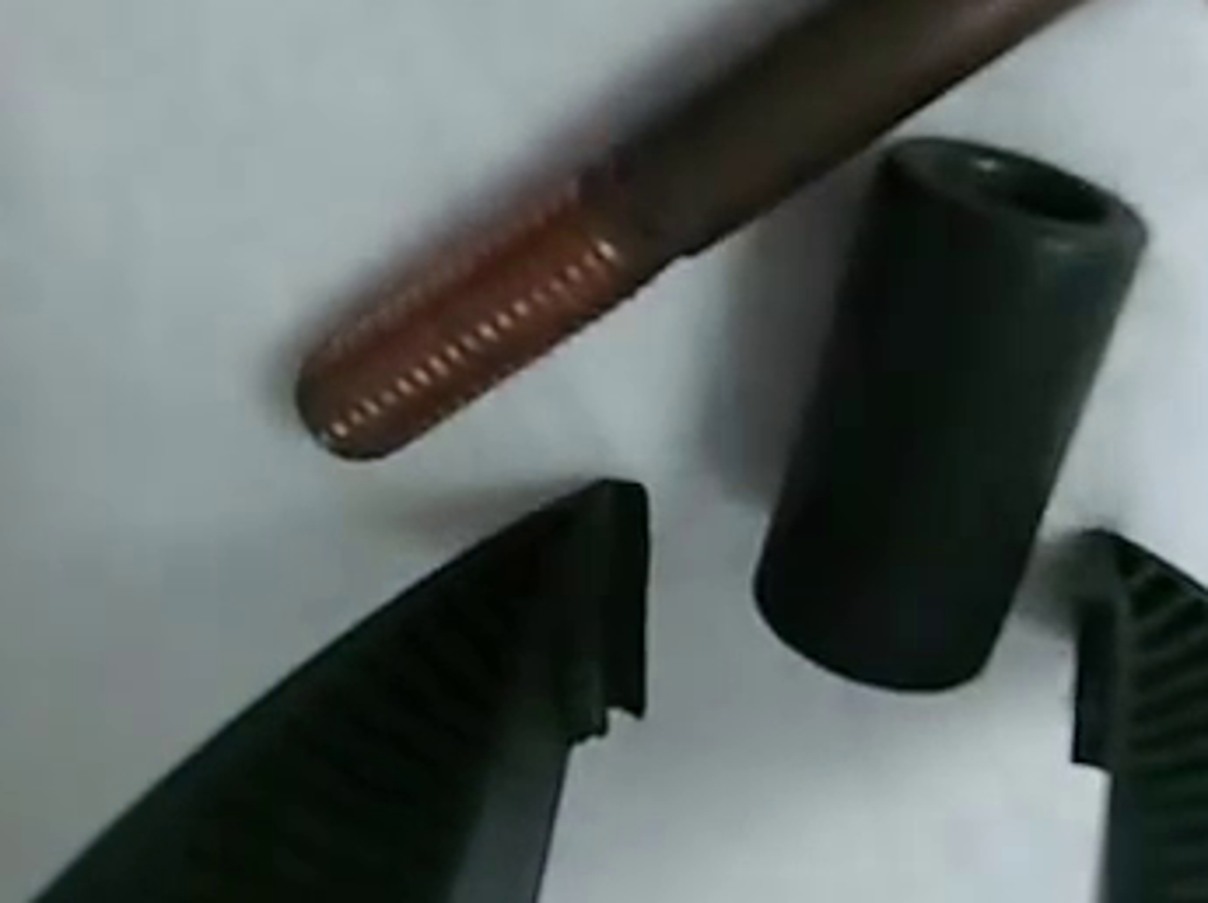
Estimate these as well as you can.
Q1. How wide is the black sleeve at (947, 404) from the gripper's point of view? [inches] Leave out the unit.
A1. 0.8

Q2. Estimate the physical length of the black sleeve at (947, 404) from the picture. [inches] Leave out the unit.
A2. 1.7

Q3. Range to the bolt at (810, 103)? [inches] Leave out the unit.
A3. 4.4

